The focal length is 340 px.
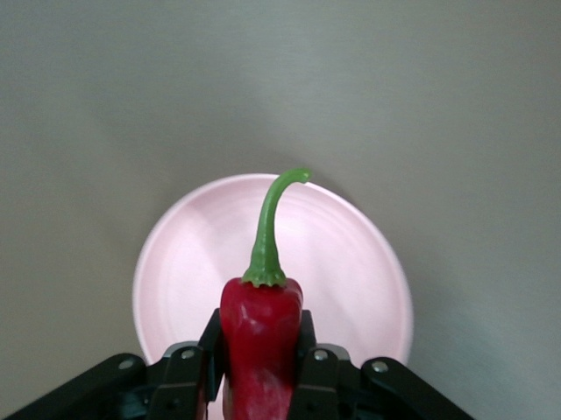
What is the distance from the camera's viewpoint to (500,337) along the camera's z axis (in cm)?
24.3

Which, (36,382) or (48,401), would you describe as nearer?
(48,401)

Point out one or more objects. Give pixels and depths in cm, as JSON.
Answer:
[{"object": "pink plate", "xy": [351, 254], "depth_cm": 24.5}, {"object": "chili", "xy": [262, 328], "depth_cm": 12.1}]

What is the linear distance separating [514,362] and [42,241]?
1.285ft

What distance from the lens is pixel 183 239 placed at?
10.15 inches

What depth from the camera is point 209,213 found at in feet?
0.832

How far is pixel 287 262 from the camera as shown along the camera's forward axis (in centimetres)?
25.6

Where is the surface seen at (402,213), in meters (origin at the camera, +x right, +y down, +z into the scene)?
(0.086, -0.001, 0.245)

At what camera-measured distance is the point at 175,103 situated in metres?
0.264

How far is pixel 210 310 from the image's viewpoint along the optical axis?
0.876 feet

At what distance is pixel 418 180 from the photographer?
0.789ft

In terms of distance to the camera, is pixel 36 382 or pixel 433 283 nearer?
pixel 433 283

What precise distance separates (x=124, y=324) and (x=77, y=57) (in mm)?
226

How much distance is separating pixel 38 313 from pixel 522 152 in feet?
1.360

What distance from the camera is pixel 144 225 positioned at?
0.915ft

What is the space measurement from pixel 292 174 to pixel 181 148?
0.143 meters

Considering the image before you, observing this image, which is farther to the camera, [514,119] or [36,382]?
[36,382]

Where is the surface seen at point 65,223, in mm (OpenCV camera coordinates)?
(-188, 8, 291)
